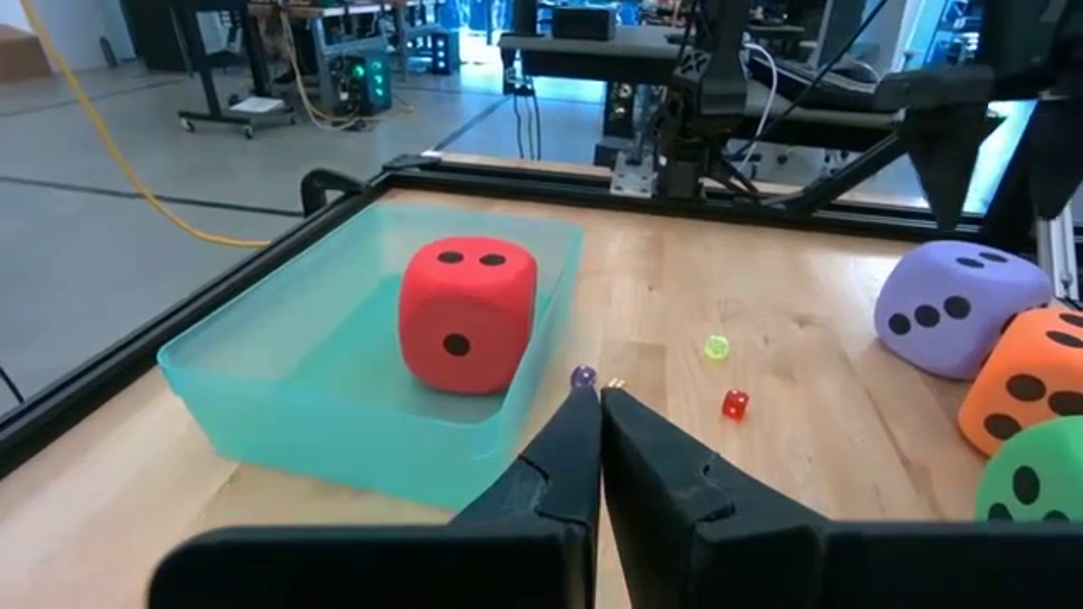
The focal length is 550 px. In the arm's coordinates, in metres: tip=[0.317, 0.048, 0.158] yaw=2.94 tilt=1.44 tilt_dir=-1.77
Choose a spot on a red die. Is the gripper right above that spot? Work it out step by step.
Red die: at (471, 273)
Going straight down, the gripper lands: below the image
Error right in the image ≈ -0.054 m
Error up in the image ≈ 0.214 m
Image right, in the arm's axes = (cos(yaw), sin(yaw)) = (cos(2.94), sin(2.94)) = (-0.980, 0.200)
Image up, in the arm's axes = (-sin(yaw), cos(yaw)) = (-0.200, -0.980)
Move = error right * image right + error up * image up = -0.054 * (-0.980, 0.200) + 0.214 * (-0.200, -0.980) = (0.010, -0.221) m
Target = tip + move = (0.317, 0.048) + (0.010, -0.221) = (0.327, -0.173) m
Distance to move = sqrt(0.010^2 + (-0.221)^2) = 0.221 m
Lined up (within 0.02 m)? 0.221 >= 0.02, so no
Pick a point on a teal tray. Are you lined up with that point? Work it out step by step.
Teal tray: at (310, 374)
Going straight down, the gripper lands: below the image
Error right in the image ≈ -0.167 m
Error up in the image ≈ 0.223 m
Image right, in the arm's axes = (cos(yaw), sin(yaw)) = (cos(2.94), sin(2.94)) = (-0.980, 0.200)
Image up, in the arm's axes = (-sin(yaw), cos(yaw)) = (-0.200, -0.980)
Move = error right * image right + error up * image up = -0.167 * (-0.980, 0.200) + 0.223 * (-0.200, -0.980) = (0.119, -0.252) m
Target = tip + move = (0.317, 0.048) + (0.119, -0.252) = (0.436, -0.204) m
Distance to move = sqrt(0.119^2 + (-0.252)^2) = 0.279 m
Lined up (within 0.02 m)? 0.279 >= 0.02, so no
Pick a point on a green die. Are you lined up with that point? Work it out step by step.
Green die: at (1033, 481)
Going straight down, the gripper lands: below the image
Error right in the image ≈ 0.211 m
Error up in the image ≈ 0.094 m
Image right, in the arm's axes = (cos(yaw), sin(yaw)) = (cos(2.94), sin(2.94)) = (-0.980, 0.200)
Image up, in the arm's axes = (-sin(yaw), cos(yaw)) = (-0.200, -0.980)
Move = error right * image right + error up * image up = 0.211 * (-0.980, 0.200) + 0.094 * (-0.200, -0.980) = (-0.226, -0.050) m
Target = tip + move = (0.317, 0.048) + (-0.226, -0.050) = (0.091, -0.002) m
Distance to move = sqrt((-0.226)^2 + (-0.050)^2) = 0.231 m
Lined up (within 0.02 m)? 0.231 >= 0.02, so no
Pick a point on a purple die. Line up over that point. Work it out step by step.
Purple die: at (960, 286)
Going straight down, the gripper lands: below the image
Error right in the image ≈ 0.274 m
Error up in the image ≈ 0.251 m
Image right, in the arm's axes = (cos(yaw), sin(yaw)) = (cos(2.94), sin(2.94)) = (-0.980, 0.200)
Image up, in the arm's axes = (-sin(yaw), cos(yaw)) = (-0.200, -0.980)
Move = error right * image right + error up * image up = 0.274 * (-0.980, 0.200) + 0.251 * (-0.200, -0.980) = (-0.319, -0.191) m
Target = tip + move = (0.317, 0.048) + (-0.319, -0.191) = (-0.002, -0.143) m
Distance to move = sqrt((-0.319)^2 + (-0.191)^2) = 0.372 m
Lined up already (within 0.02 m)? 0.372 >= 0.02, so no
